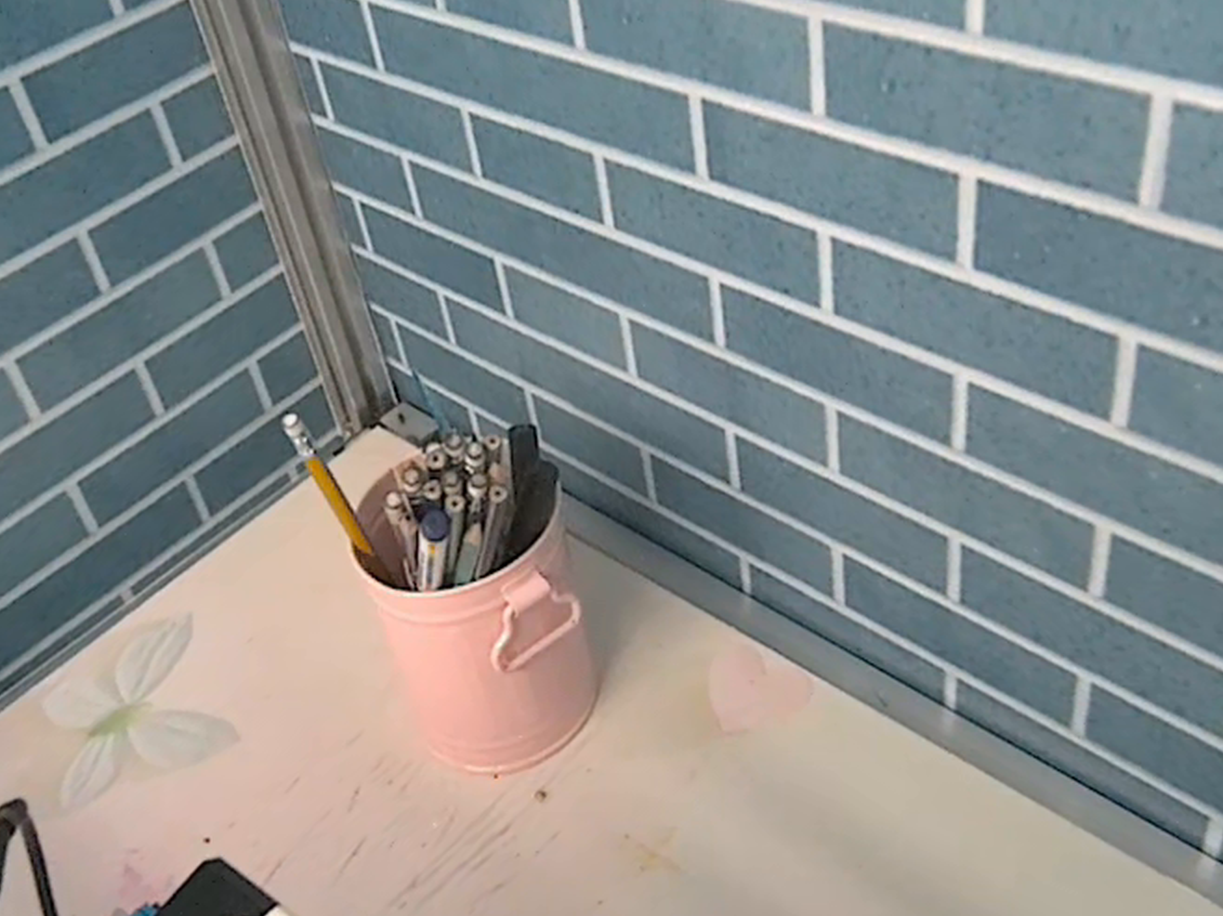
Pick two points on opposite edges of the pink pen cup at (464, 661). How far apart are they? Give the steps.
Actual size ≈ 8.6 cm
Endpoints: (401, 686), (582, 615)
Apparent size = √((582 − 401)² + (686 − 615)²) = 194 px
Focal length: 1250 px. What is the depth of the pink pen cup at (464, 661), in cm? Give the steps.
Distance from the camera = focal length × actual size / apparent size = 1250 × 8.6 / 194 = 55.4 cm
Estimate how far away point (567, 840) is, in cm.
56.2
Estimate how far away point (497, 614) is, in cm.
52.8
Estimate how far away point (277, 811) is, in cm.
59.1
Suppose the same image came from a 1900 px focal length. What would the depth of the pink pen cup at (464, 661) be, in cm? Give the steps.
Distance from the camera = focal length × actual size / apparent size = 1900 × 8.6 / 194 = 84.2 cm
